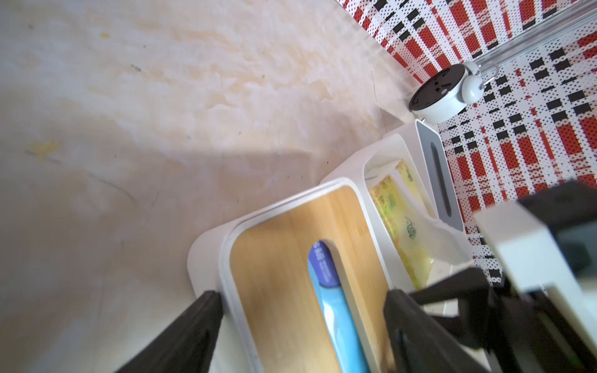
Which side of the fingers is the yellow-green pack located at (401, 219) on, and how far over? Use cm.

Roughly 10.4 centimetres right.

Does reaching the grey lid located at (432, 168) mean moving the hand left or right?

Right for the grey lid located at (432, 168).

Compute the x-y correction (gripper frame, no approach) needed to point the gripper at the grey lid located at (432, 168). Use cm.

Shift 20.3 centimetres right and 3.8 centimetres down.

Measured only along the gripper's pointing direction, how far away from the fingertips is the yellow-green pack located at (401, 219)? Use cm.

Still 11.7 centimetres.

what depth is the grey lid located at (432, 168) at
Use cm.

32.5 centimetres, roughly.

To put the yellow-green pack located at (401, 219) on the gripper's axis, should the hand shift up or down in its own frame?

The gripper should go down.

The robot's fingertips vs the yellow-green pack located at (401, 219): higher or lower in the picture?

The robot's fingertips are lower in the picture.

